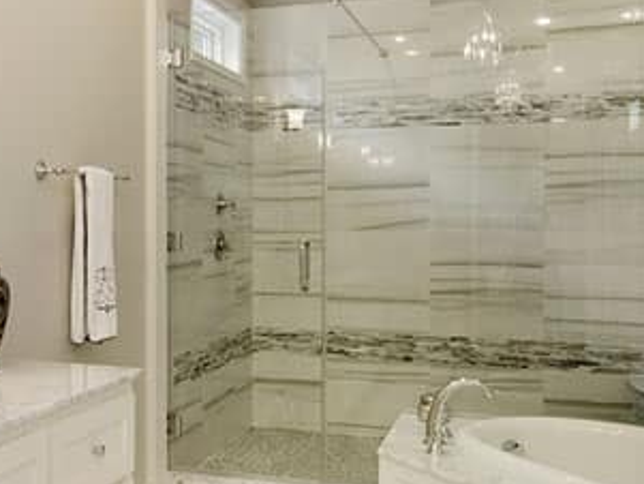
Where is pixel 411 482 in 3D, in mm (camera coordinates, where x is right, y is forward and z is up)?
(270, 3317, -790)

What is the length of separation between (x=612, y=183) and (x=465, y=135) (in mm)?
737

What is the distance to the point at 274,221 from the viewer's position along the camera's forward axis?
5.49 metres

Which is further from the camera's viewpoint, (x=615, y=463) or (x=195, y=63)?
(x=195, y=63)

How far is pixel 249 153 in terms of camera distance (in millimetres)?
5433

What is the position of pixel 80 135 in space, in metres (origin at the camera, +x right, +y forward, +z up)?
(-0.86, 3.29, 0.38)

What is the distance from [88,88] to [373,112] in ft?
7.66

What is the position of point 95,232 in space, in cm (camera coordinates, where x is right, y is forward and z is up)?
(-78, 320, 3)

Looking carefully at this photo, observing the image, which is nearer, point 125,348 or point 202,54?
point 125,348

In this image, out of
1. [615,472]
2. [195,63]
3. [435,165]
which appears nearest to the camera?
[615,472]

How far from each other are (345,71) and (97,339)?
2.68 meters

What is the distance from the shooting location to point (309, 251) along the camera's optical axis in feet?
18.0

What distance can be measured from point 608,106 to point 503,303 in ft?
3.67

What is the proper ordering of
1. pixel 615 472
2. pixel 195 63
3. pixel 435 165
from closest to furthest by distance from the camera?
1. pixel 615 472
2. pixel 195 63
3. pixel 435 165

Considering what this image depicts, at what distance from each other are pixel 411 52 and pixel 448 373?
1732 millimetres

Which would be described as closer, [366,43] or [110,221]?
[110,221]

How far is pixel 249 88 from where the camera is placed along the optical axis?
5438 mm

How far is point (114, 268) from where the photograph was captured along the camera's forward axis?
3482mm

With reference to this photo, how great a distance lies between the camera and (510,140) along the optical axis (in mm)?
5340

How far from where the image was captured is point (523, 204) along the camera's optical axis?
535 cm

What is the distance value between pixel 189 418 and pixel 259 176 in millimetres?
1613

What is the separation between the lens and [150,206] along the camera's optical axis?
3.90 meters

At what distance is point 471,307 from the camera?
5.40 meters
